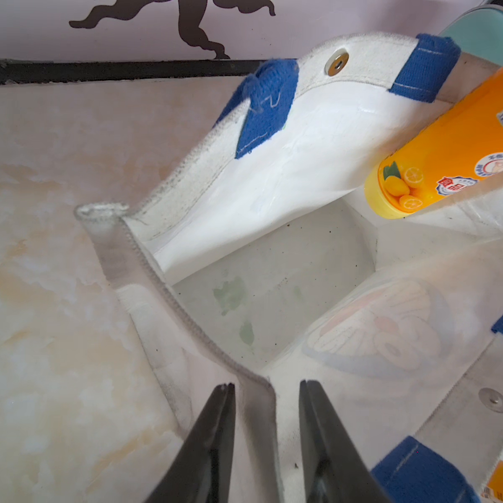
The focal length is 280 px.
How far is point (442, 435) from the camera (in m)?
0.14
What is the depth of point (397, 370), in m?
0.18
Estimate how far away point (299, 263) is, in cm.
37.3
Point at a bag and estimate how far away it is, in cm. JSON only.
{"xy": [271, 287], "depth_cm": 35.2}
